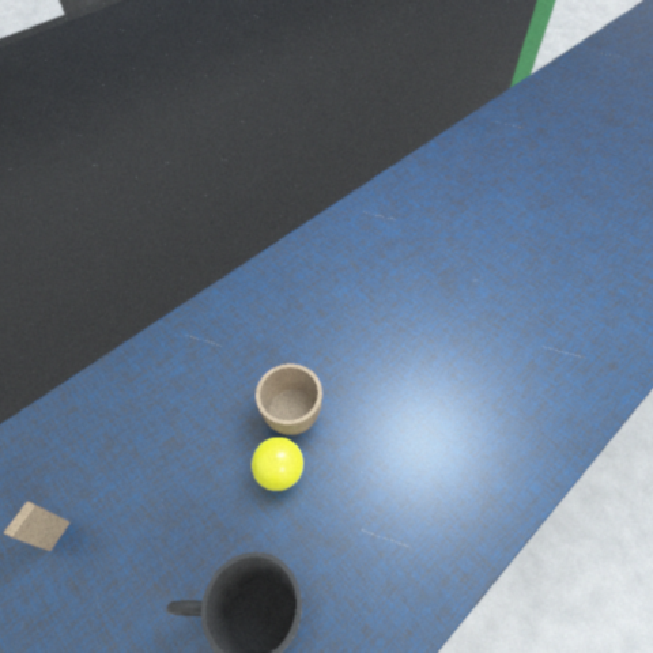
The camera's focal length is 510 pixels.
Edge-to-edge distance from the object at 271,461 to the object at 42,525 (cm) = 20.6 cm
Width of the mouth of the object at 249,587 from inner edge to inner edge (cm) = 7.7 cm
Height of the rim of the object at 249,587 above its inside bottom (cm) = 9.1 cm
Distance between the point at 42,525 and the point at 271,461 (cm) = 23.7 cm
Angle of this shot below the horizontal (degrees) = 57 degrees
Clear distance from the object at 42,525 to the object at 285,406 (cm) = 23.4 cm
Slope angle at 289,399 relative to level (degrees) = 0 degrees
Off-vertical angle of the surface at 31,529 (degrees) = 0 degrees
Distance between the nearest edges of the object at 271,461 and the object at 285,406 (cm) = 0.9 cm
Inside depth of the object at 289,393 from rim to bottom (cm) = 4.8 cm
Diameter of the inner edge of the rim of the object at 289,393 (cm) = 6.7 cm
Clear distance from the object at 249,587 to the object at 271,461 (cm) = 7.6 cm
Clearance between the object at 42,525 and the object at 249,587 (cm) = 16.0 cm
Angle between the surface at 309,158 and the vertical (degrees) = 0 degrees
